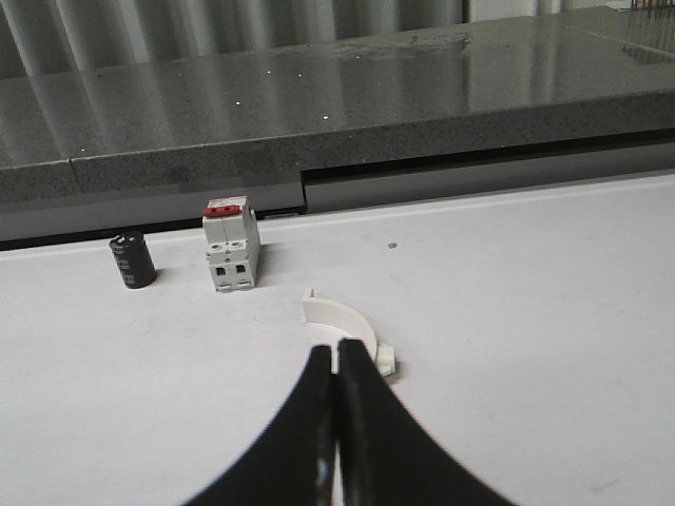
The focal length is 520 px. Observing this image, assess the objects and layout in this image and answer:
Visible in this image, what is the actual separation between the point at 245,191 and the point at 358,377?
481mm

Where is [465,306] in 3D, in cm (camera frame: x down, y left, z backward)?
(5.1, -10.3, -40.8)

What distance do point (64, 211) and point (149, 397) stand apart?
0.303 meters

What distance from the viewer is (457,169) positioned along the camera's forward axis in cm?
56.7

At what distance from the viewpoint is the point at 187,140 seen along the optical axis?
0.545 metres

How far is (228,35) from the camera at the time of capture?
1.061 metres

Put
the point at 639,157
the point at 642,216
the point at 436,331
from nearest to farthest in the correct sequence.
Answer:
the point at 436,331
the point at 642,216
the point at 639,157

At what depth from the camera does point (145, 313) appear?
44.8 cm

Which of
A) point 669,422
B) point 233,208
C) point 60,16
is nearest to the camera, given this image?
point 669,422

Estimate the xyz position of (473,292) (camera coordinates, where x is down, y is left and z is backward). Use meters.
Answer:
(0.042, -0.113, -0.423)

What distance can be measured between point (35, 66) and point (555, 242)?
106.0 centimetres

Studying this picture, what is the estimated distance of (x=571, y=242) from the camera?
1.544 feet

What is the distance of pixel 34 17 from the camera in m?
1.028

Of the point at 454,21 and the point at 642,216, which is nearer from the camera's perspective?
the point at 642,216

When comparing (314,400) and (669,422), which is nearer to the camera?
(314,400)

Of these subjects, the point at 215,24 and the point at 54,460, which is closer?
the point at 54,460

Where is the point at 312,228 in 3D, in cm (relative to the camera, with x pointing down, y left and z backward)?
(-1.3, 2.3, -55.0)

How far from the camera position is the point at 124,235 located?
468 mm

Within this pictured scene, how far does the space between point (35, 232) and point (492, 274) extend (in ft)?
1.614

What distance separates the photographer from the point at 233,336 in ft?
1.339

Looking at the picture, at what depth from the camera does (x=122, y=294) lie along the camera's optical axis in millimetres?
478

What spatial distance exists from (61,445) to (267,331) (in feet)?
0.505

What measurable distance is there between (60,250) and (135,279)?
15.1cm
